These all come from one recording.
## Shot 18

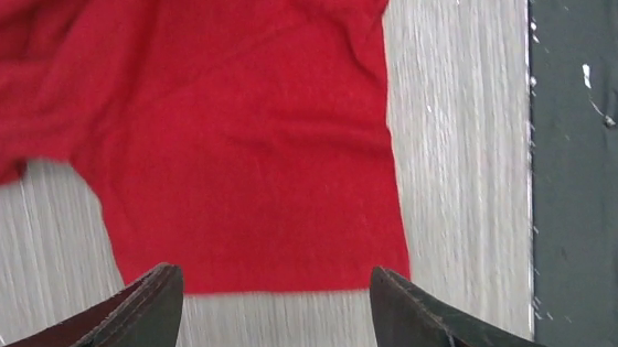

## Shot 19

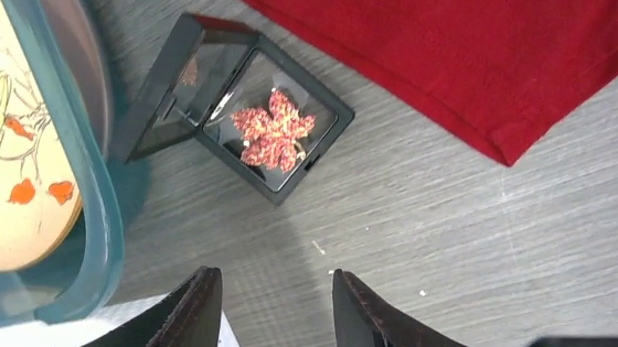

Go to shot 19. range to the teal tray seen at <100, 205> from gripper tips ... 9.5 cm
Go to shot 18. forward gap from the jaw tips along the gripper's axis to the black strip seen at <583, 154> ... 11.2 cm
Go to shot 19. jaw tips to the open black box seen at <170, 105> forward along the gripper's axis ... 7.6 cm
